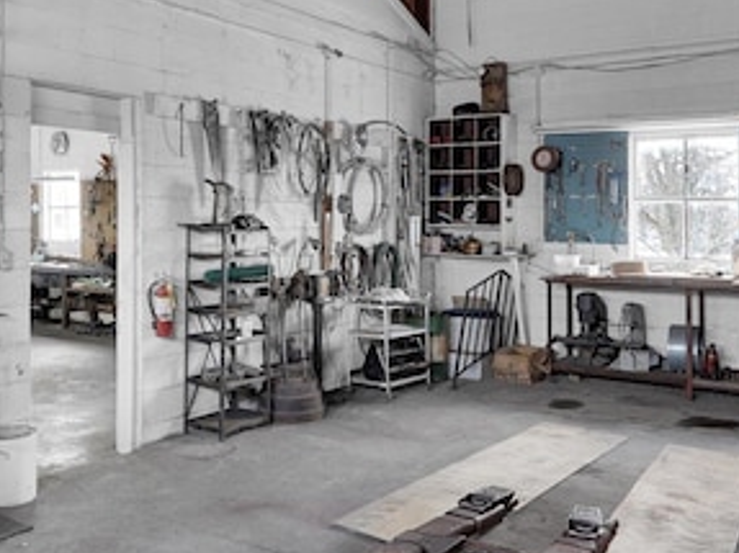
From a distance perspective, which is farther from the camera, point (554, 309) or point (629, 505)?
point (554, 309)

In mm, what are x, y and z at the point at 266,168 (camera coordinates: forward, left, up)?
(6489, 808, 832)

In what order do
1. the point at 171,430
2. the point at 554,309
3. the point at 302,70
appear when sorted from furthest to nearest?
the point at 554,309
the point at 302,70
the point at 171,430

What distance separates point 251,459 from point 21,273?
1.76 m

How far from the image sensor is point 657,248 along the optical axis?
26.8 feet

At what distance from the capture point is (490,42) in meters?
8.79

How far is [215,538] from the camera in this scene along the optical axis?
3.82m

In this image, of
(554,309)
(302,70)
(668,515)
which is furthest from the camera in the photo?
(554,309)

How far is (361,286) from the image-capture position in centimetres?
770

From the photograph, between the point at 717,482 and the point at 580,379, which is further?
the point at 580,379

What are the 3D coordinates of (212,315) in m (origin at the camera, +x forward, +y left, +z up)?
(5.70, 1.08, -0.26)

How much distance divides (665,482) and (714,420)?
6.15ft

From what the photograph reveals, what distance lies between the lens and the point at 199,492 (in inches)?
176

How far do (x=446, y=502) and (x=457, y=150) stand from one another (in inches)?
199

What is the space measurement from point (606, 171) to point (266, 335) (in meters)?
3.86

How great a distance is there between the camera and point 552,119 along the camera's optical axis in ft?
28.0

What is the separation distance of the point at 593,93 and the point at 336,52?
8.26 ft

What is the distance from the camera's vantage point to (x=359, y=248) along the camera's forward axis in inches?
301

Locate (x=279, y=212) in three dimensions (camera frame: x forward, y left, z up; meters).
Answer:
(6.72, 0.73, 0.51)

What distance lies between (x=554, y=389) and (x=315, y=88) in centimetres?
327

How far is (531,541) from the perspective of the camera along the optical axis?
405cm

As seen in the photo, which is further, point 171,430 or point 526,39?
point 526,39

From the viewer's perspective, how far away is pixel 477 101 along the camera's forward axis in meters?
8.85
